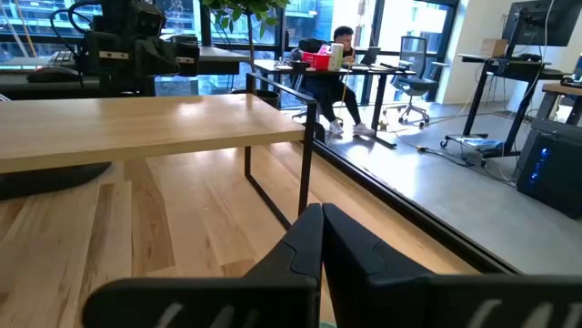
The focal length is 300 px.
Question: Which of these two is further from the camera: point (x=374, y=182), point (x=389, y=35)? Reply in plain English.
Answer: Probably point (x=389, y=35).

Question: what depth is point (x=342, y=169) at
Round it. Reply in plain English.
Answer: Somewhere near 57 cm.

Question: Which has the larger distance to the camera, point (x=454, y=95) or point (x=137, y=143)? Reply in plain English.
Answer: Point (x=454, y=95), it's more distant.

Question: In terms of depth, which comes first from the camera: point (x=471, y=69) or point (x=148, y=308)? Reply in plain English.
Answer: That's point (x=148, y=308).

